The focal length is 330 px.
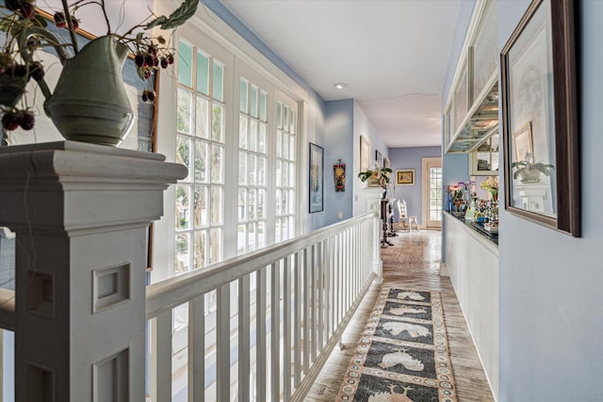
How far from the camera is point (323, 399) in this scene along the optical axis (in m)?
1.75

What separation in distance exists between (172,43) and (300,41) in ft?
4.53

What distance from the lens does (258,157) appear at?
3125 millimetres

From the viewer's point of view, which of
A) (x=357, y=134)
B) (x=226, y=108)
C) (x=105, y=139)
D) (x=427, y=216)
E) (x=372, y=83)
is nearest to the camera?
(x=105, y=139)

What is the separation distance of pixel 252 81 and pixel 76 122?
2654mm

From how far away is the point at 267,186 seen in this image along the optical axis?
10.7 feet

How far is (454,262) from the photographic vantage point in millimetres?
3369

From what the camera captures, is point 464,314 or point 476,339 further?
point 464,314

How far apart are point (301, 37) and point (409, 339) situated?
262 centimetres

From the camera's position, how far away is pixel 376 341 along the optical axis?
7.80ft

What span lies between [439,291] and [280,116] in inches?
99.4

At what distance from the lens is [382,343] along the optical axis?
2.34m

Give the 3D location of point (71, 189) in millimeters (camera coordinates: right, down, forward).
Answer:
(-304, -15, 441)

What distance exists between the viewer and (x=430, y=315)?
2.84m

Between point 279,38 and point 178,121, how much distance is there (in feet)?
4.60

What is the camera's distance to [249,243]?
2.96 m

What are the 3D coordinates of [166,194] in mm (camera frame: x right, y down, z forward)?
(-773, -38, 1908)

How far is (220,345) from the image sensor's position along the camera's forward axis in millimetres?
915

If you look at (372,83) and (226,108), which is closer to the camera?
(226,108)

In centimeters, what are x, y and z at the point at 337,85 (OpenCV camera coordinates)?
(45, -144, 414)

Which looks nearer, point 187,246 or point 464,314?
point 187,246

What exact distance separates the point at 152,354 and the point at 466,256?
245cm

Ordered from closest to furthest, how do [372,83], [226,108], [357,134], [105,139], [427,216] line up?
[105,139] < [226,108] < [372,83] < [357,134] < [427,216]
